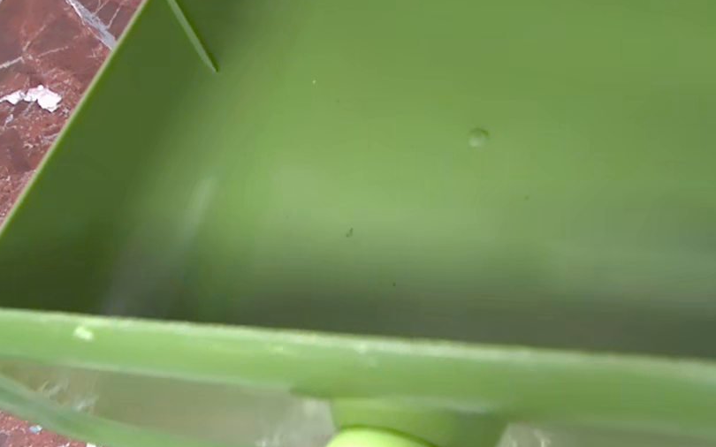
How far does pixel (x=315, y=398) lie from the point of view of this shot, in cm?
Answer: 9.3 centimeters.
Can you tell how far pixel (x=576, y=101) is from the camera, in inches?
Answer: 5.8 inches.
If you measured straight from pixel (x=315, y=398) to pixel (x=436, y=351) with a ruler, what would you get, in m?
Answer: 0.022 meters.
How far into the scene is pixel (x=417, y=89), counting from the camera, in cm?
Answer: 16.5 centimeters.
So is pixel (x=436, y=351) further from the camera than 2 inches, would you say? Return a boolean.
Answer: True
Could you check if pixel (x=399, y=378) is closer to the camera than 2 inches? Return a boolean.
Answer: False
